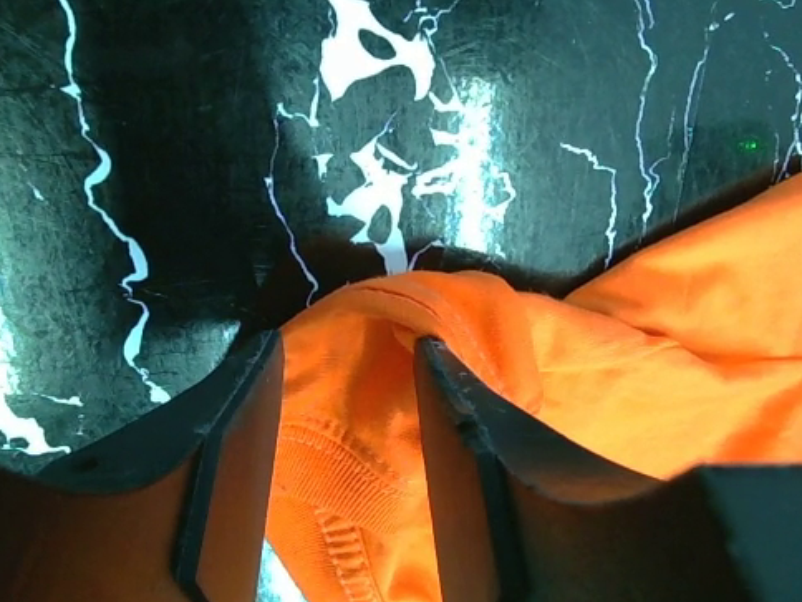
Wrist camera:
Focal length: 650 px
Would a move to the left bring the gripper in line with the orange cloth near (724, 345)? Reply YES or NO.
NO

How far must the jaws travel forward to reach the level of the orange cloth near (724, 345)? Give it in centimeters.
about 3.5cm

